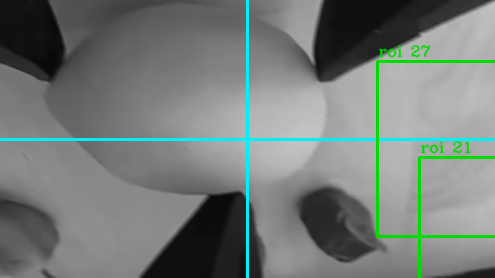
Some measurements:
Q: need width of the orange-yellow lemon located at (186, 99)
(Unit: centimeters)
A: 4.8
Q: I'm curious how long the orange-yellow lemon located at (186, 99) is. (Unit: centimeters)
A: 7.0
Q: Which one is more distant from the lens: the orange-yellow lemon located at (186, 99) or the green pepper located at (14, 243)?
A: green pepper
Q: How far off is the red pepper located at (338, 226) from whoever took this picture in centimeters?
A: 16.3
